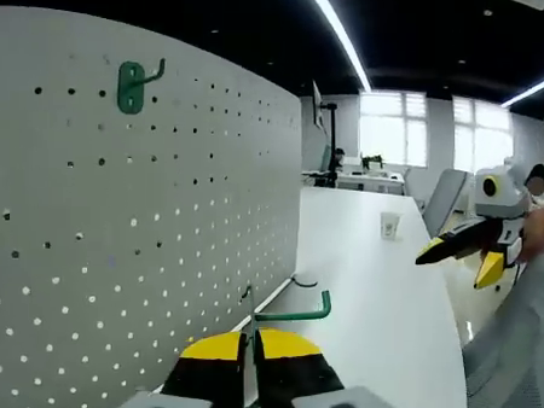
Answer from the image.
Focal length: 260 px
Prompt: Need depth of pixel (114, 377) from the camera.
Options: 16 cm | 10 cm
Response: 16 cm

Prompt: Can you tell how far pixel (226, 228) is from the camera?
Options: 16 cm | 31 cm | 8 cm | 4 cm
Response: 31 cm

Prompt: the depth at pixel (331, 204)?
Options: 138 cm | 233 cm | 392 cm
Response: 138 cm

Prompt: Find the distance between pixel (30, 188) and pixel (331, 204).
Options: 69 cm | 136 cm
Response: 136 cm

